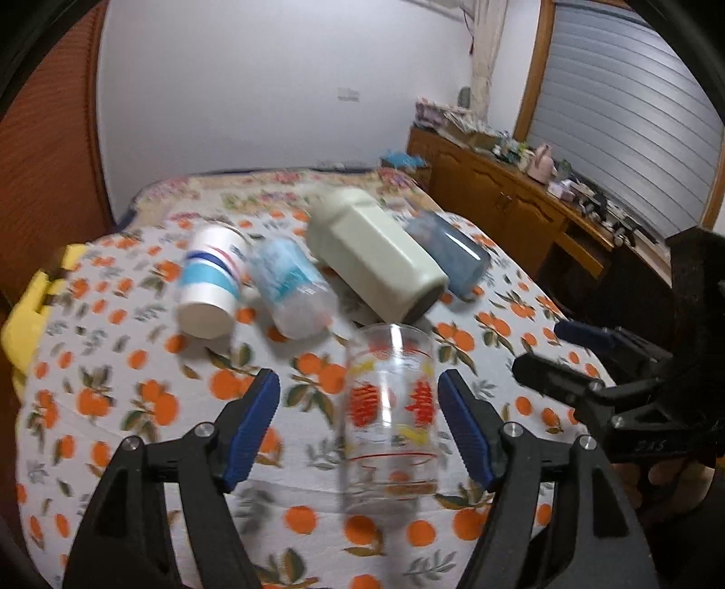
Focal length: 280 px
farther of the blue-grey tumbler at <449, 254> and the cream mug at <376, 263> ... The blue-grey tumbler
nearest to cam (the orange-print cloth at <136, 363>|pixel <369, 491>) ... Pixel <369, 491>
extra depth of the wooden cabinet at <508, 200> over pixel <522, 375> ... 1224mm
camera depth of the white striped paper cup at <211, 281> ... 193mm
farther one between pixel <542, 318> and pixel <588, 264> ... Pixel <588, 264>
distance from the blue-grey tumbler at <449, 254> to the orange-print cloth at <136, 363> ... 332mm
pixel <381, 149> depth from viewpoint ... 2122mm
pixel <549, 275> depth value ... 1288mm
